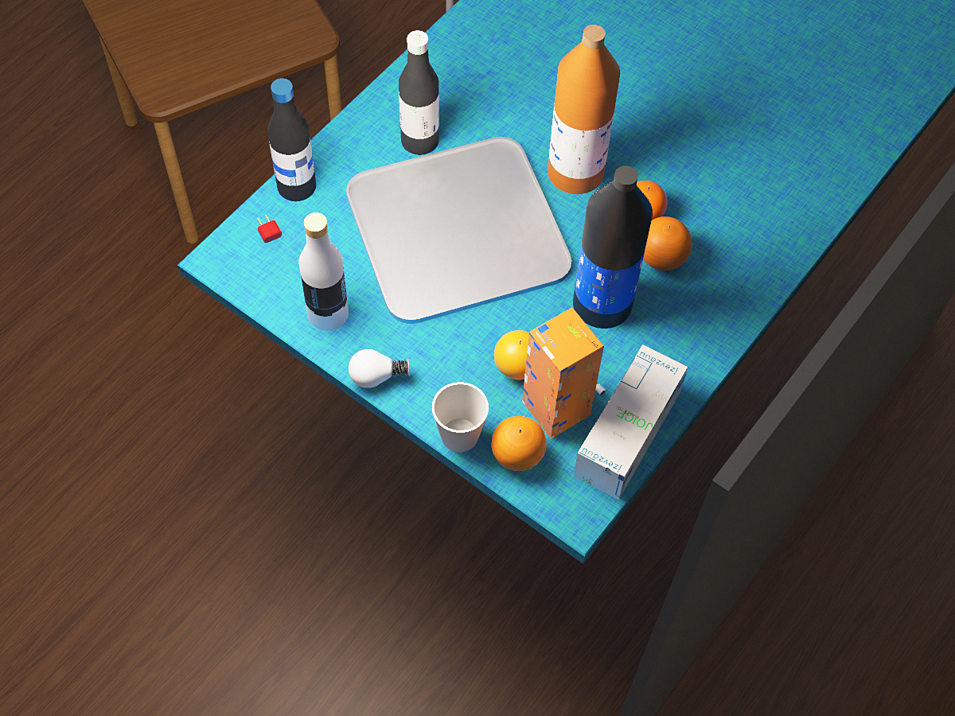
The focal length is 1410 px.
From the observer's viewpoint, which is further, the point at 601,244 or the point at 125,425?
the point at 125,425

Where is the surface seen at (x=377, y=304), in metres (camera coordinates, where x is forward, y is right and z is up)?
(2.070, -0.146, 0.079)

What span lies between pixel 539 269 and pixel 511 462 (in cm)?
34.4

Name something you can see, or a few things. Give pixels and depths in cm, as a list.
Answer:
- bottle (290,145): 204.0 cm
- plug (269,231): 211.0 cm

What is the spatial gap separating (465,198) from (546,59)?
312 millimetres

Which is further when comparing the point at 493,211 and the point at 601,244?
the point at 493,211

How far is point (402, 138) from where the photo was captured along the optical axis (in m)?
2.199

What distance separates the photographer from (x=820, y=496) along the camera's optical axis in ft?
9.674

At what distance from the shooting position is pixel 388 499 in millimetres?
2926

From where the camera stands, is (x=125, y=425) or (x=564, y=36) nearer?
(x=564, y=36)

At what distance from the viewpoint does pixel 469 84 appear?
2.278 m

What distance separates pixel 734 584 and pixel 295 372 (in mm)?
1095

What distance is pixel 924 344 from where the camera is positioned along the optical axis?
10.285 ft

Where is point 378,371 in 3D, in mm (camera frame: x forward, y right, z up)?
(1965, -138, -19)

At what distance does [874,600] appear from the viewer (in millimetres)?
2839

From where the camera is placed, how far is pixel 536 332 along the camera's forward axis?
1824 millimetres

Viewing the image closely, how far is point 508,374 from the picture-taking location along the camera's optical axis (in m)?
1.980

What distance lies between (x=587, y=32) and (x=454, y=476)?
1.255 metres
